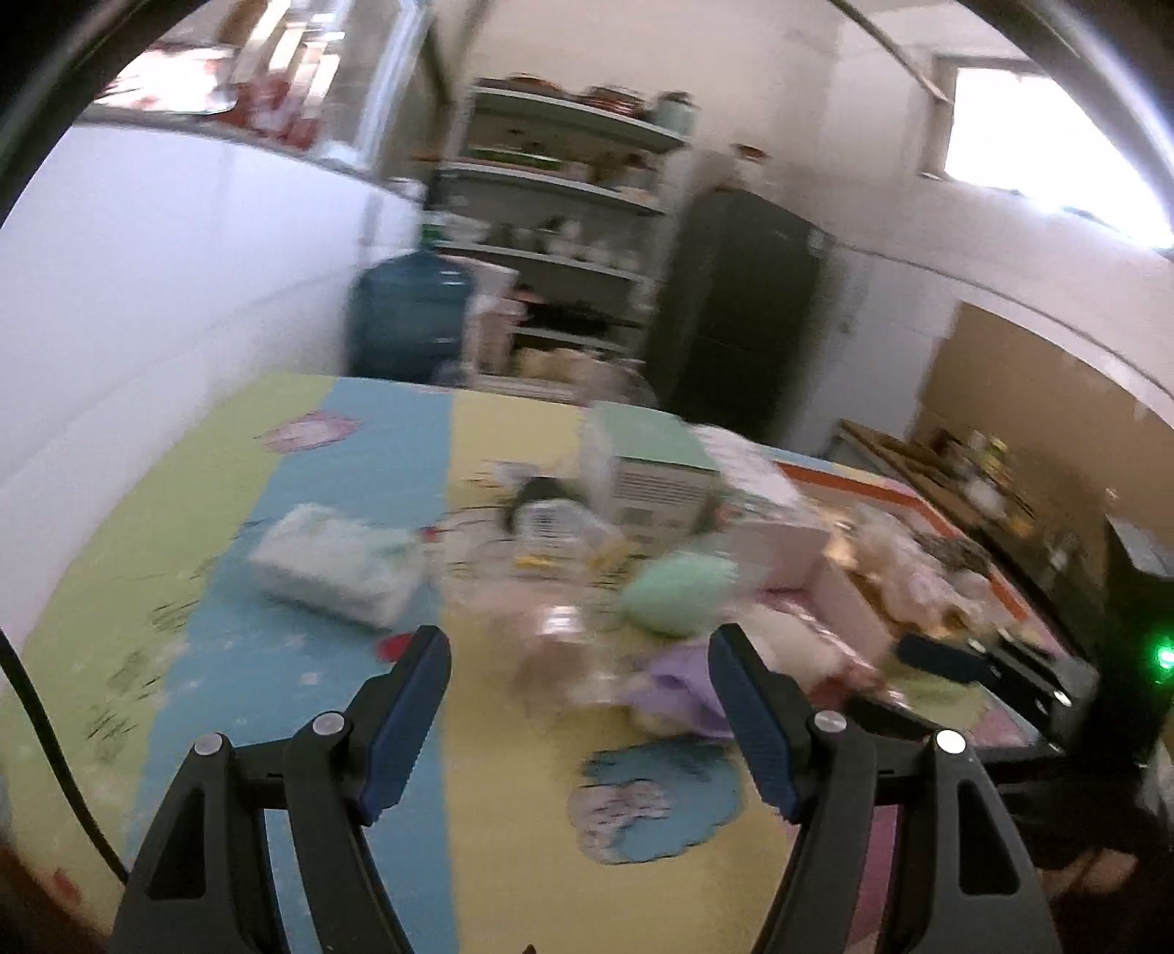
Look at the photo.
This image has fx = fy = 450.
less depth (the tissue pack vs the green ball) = the tissue pack
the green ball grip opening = 0.050 m
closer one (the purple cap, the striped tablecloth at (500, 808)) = the striped tablecloth
